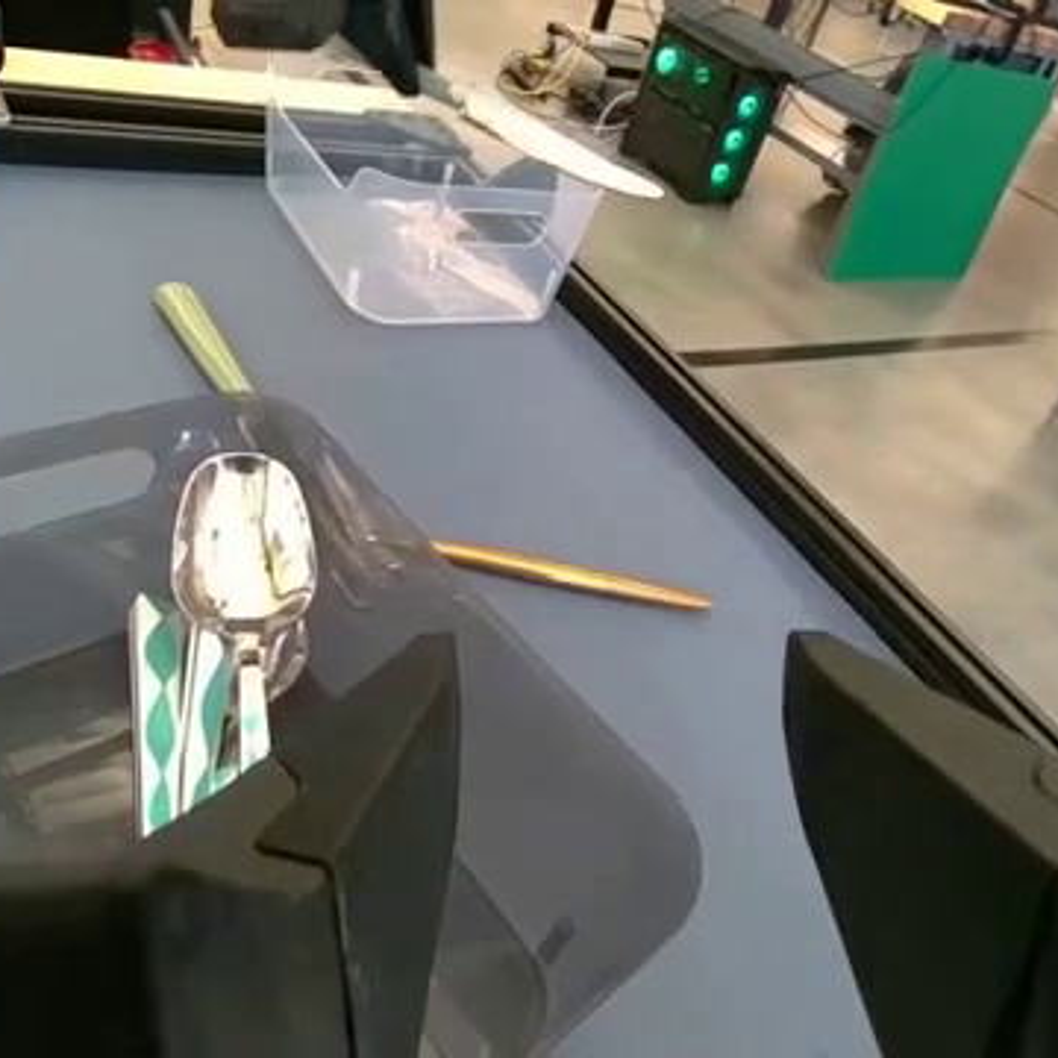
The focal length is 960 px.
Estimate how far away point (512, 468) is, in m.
0.434
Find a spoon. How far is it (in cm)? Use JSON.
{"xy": [245, 568], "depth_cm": 26.8}
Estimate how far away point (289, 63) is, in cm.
60.0
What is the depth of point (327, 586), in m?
0.300
